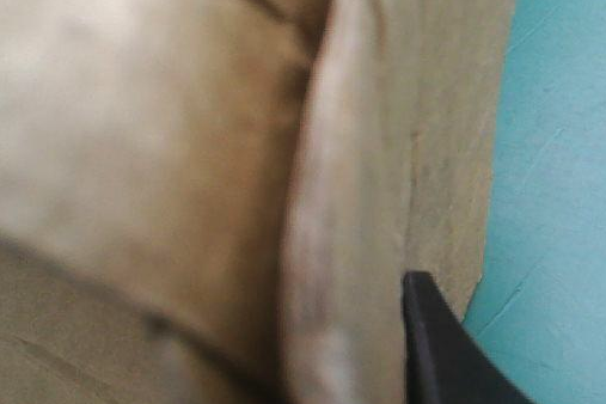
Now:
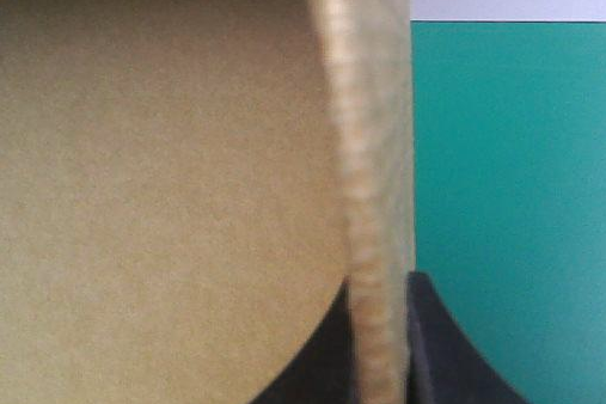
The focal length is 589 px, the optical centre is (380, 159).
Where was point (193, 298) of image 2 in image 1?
out of view
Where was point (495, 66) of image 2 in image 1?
out of view
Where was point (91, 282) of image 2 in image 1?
out of view
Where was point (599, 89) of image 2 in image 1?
out of view
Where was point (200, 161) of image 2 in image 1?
out of view
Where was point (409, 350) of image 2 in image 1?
on the gripper
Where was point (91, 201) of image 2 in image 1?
out of view
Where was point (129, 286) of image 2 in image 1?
out of view
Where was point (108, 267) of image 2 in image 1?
out of view
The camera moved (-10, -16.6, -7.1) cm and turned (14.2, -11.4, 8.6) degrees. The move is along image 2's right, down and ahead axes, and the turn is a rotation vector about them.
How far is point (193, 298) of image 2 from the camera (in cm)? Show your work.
Match in image 1: out of view, so can't triangulate
Depth ≈ 19.5 cm
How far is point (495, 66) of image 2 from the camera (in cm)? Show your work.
Match in image 1: out of view, so can't triangulate
Depth ≈ 55.0 cm
